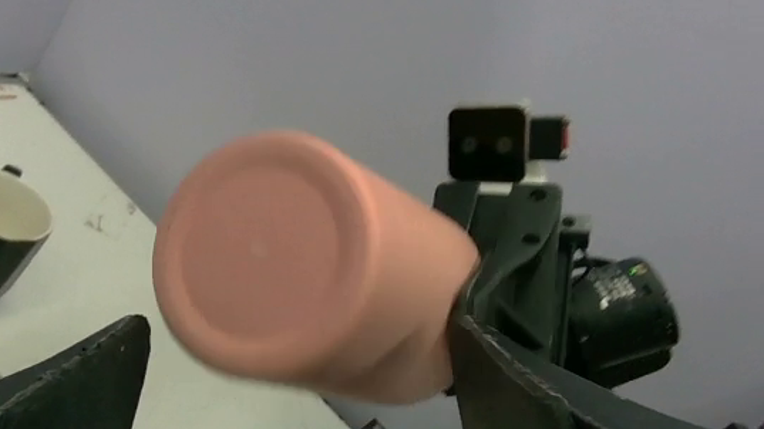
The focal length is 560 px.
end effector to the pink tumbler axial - 0.005 m
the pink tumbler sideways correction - 0.004 m right
